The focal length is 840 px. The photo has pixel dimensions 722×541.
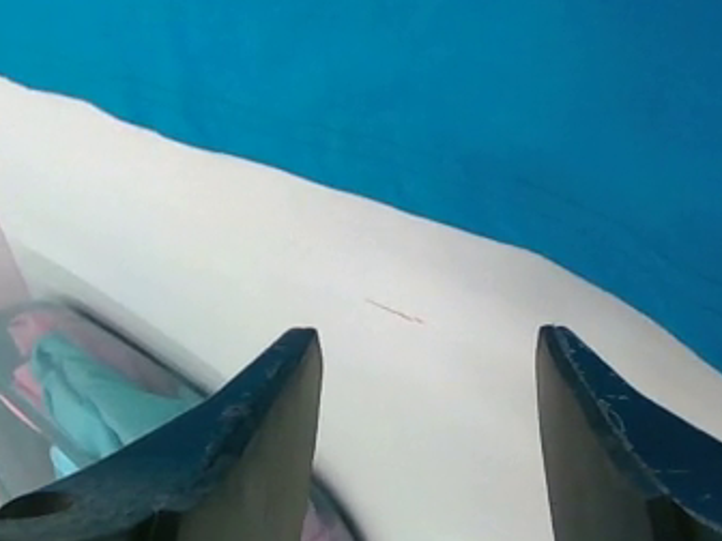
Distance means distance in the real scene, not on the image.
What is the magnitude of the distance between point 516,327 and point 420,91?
0.235 feet

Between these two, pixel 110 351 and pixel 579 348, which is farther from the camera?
pixel 110 351

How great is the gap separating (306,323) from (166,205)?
0.289 ft

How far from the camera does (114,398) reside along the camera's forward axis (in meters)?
0.435

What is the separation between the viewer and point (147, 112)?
326 millimetres

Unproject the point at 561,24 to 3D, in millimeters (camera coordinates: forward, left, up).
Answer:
(168, -41, 50)

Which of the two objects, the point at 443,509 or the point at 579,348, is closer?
the point at 579,348

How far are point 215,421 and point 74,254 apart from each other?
1.369 ft

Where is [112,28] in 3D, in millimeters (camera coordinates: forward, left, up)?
(316, 91, 89)

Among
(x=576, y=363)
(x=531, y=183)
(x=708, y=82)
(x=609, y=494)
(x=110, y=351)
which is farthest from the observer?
(x=110, y=351)

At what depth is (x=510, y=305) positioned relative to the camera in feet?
0.753

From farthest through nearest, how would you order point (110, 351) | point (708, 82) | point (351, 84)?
1. point (110, 351)
2. point (351, 84)
3. point (708, 82)

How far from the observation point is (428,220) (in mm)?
231

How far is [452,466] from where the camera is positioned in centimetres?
29.8

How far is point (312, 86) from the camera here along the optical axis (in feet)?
0.788

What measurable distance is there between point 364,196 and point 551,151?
75mm

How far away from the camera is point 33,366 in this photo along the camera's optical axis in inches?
20.45

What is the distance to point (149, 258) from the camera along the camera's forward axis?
1.346 ft

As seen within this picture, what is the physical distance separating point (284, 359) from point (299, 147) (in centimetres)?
14.1

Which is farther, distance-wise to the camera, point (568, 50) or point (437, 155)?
point (437, 155)

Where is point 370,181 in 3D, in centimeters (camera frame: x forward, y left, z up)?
(24.1, -0.3, 2.6)

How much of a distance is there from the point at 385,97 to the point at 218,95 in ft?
0.271

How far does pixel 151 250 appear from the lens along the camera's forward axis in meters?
0.403
